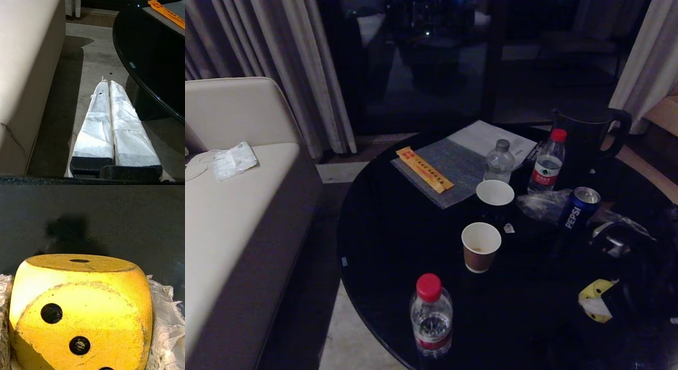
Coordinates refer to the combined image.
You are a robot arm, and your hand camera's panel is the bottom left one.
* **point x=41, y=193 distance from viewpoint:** 21 cm
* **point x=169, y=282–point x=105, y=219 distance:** 7 cm
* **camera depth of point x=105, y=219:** 22 cm
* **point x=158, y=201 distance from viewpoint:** 22 cm
